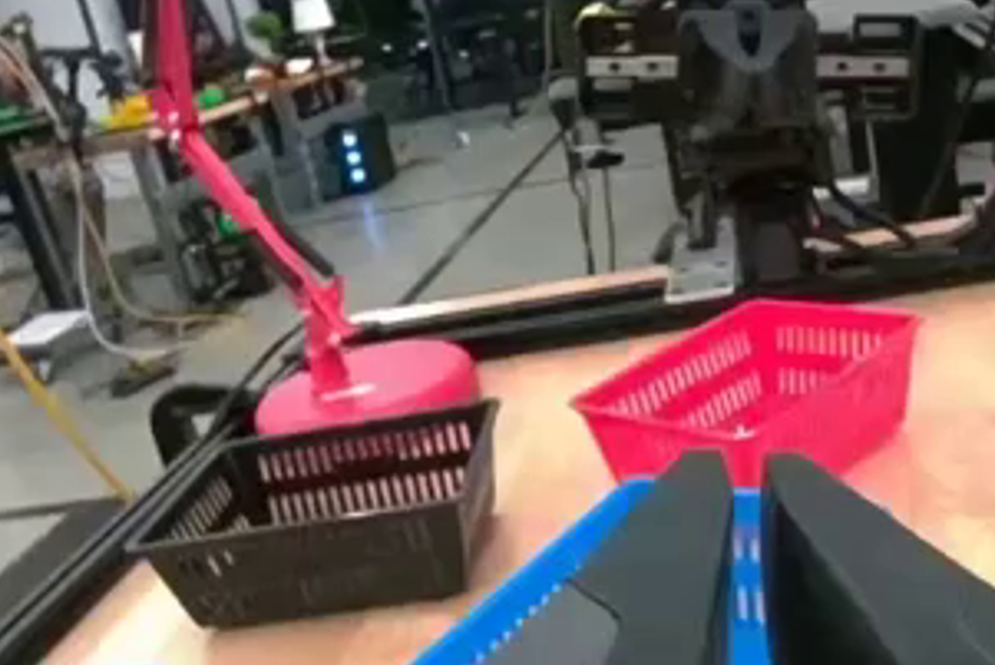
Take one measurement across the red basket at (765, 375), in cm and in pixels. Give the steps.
Actual size: about 16.1 cm
Edges: (583, 393), (907, 393)
Size in the image = 907 - 583 = 324 px
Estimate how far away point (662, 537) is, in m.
0.084
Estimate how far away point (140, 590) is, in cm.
54.0
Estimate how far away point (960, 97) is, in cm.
106.9
